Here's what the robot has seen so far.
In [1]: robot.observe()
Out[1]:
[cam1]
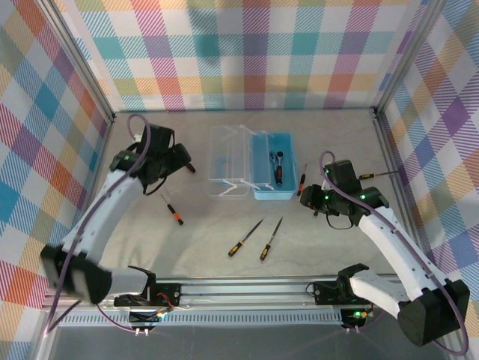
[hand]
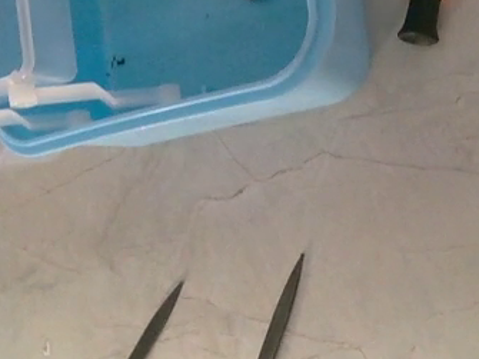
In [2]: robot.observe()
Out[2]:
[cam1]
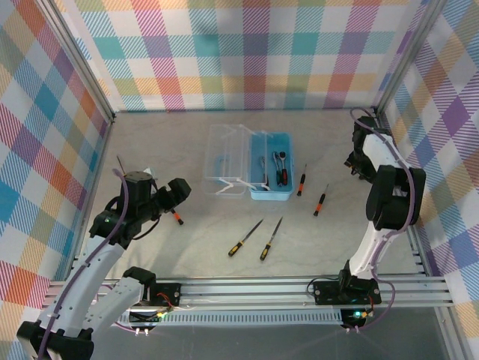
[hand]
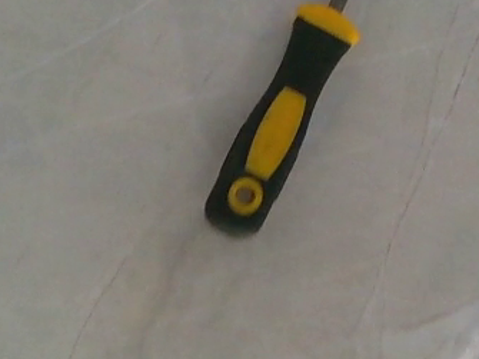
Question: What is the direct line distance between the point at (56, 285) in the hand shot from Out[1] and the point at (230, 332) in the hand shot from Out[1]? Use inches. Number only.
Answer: 4.6

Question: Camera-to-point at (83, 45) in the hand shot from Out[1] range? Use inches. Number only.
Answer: 11.8

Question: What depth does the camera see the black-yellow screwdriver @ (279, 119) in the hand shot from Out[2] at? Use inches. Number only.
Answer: 5.4

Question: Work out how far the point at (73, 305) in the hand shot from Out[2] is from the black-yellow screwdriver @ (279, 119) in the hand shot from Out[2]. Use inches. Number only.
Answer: 2.9

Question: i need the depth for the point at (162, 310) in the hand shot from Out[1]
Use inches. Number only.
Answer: 11.3

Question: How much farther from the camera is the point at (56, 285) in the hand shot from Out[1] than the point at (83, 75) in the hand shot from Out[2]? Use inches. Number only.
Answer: 6.9

